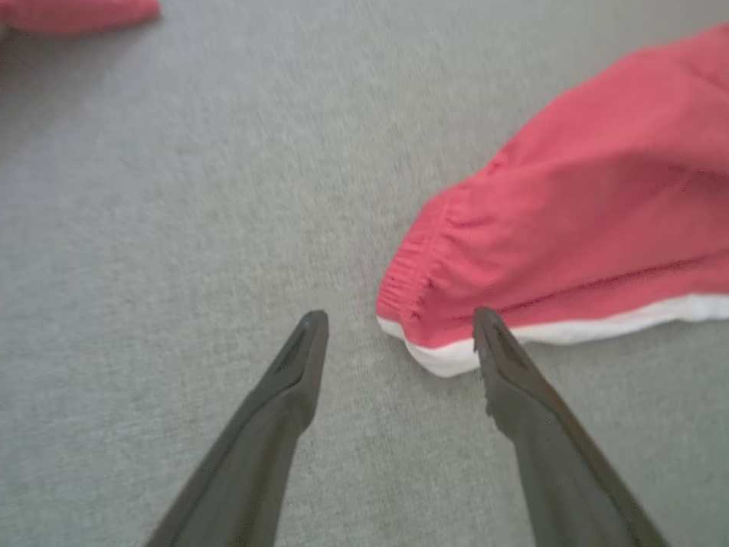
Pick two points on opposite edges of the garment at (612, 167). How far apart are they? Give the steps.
True span ≈ 11.3 cm
Opposite edges: (597, 75), (640, 328)
Span in the image = √((640 - 597)² + (328 - 75)²) = 257 px
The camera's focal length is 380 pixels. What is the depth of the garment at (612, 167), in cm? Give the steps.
Distance = focal length · true span / span in the image = 380 · 11.3 / 257 = 16.7 cm
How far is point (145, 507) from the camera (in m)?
0.13
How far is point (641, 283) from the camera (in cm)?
17.2
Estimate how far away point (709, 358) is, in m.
0.18
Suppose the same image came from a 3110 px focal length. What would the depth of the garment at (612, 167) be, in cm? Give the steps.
Distance = focal length · true span / span in the image = 3110 · 11.3 / 257 = 136.7 cm
